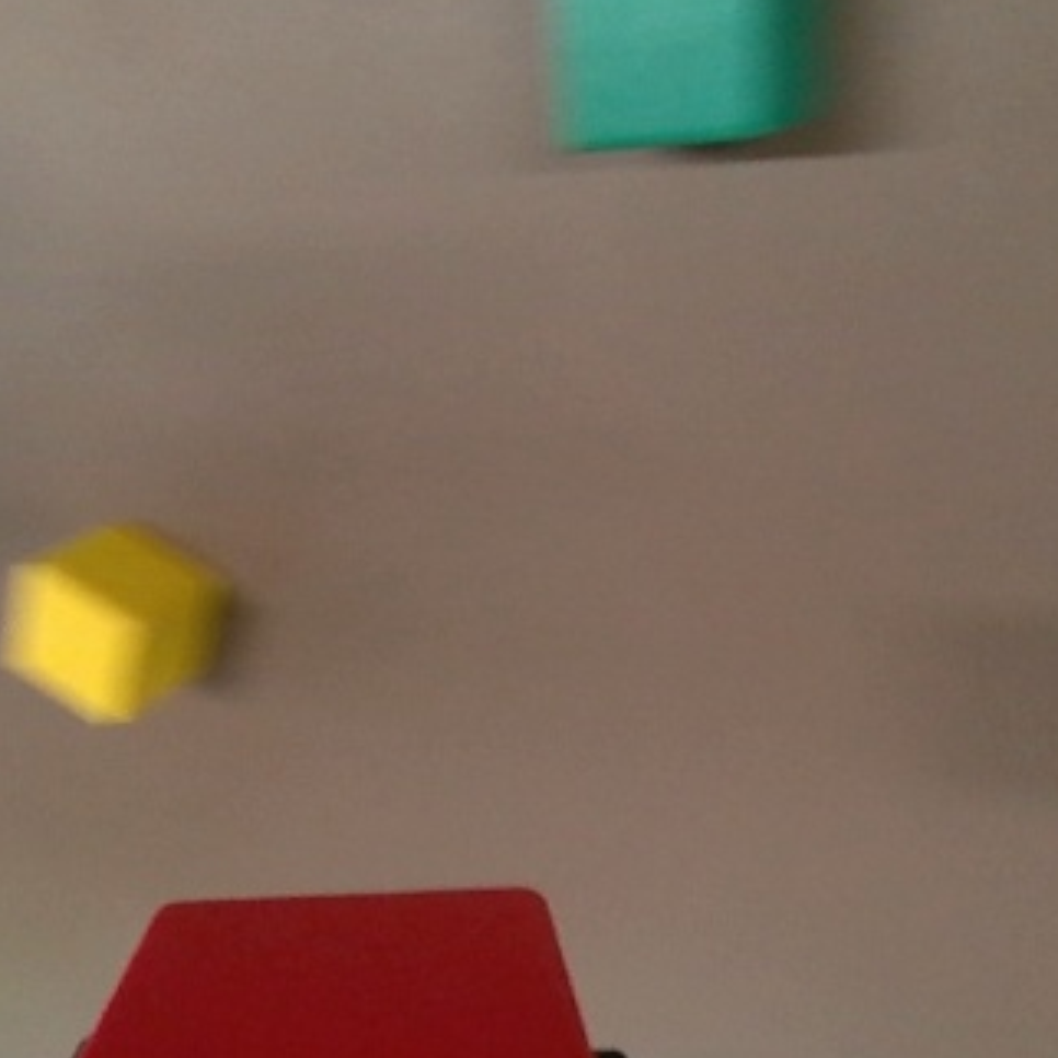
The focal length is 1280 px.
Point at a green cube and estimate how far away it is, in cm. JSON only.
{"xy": [681, 4], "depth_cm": 27.8}
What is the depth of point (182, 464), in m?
0.465
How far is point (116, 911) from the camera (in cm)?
59.6
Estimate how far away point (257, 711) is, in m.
0.499
